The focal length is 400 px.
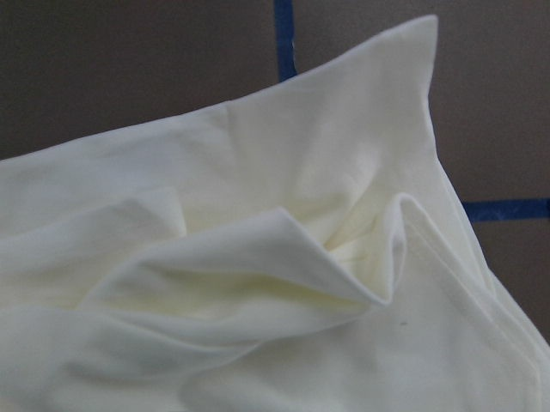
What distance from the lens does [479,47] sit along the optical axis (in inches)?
8.08

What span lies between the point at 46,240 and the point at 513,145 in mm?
231

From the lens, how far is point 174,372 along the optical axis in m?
0.18

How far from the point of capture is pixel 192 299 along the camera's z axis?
0.18m

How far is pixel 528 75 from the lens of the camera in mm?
203

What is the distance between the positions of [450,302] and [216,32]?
0.18 metres

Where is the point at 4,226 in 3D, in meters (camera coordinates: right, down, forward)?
(-0.132, 0.010, 0.192)

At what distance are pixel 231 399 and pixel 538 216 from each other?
17.1 cm

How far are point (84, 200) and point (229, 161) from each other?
0.07 m

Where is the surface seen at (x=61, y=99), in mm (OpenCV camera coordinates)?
(-113, -55, 209)

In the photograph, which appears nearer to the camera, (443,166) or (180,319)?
(180,319)

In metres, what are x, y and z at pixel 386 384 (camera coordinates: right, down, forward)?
(0.051, 0.083, 0.183)

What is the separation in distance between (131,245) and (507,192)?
0.18m

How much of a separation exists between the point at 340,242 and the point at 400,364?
6.3 centimetres

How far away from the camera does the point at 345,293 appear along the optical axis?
0.589ft

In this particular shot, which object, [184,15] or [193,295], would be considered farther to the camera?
[184,15]

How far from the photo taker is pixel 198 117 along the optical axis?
7.74 inches

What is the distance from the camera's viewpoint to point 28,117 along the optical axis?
0.21 m

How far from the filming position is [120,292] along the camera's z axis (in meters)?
0.18

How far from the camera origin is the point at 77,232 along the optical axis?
186mm
